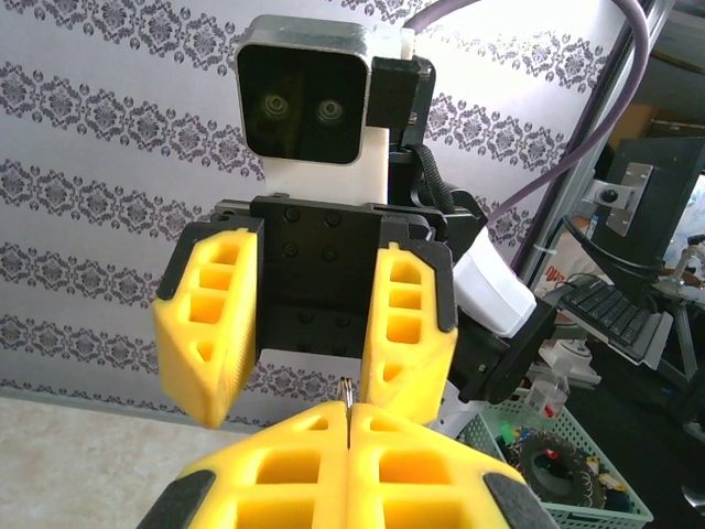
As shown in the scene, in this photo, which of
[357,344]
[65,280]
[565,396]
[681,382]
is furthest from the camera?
[681,382]

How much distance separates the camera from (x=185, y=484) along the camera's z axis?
0.061 m

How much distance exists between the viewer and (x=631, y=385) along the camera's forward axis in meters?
3.586

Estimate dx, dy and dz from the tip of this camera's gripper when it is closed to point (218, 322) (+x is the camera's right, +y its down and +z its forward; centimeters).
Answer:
(-3.7, -1.9, 3.1)

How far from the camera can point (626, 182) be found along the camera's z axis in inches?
28.92

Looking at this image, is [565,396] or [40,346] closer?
[40,346]

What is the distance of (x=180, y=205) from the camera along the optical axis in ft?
2.246

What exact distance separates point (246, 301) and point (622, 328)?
76.6cm

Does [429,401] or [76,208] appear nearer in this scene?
[429,401]

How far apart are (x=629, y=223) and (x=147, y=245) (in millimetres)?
778

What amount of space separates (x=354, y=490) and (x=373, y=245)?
0.122 meters

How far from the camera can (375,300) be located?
13.5 cm

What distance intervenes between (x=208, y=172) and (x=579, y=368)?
1.237 meters

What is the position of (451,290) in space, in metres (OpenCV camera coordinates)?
(0.035, 0.007, 0.142)

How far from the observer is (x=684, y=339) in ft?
10.415

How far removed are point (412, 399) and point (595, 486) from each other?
2.983ft

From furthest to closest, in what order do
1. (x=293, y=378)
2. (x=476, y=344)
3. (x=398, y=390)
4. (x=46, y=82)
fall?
(x=293, y=378)
(x=46, y=82)
(x=476, y=344)
(x=398, y=390)

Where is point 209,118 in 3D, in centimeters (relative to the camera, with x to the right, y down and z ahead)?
(-20.0, -22.1, 63.8)

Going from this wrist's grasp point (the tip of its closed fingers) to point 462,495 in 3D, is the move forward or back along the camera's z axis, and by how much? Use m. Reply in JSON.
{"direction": "back", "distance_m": 0.034}

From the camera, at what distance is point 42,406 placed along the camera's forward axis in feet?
2.320

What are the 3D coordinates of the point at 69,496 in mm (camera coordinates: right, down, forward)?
(-378, 313, 588)

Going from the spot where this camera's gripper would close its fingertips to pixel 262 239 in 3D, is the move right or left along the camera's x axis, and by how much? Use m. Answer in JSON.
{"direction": "left", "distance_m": 0.033}

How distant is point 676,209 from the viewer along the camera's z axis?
0.566 m

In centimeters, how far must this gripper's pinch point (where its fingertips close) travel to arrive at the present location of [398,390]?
2.4

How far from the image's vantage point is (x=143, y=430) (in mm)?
724

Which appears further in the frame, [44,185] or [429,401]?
[44,185]

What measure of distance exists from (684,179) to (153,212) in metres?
0.762
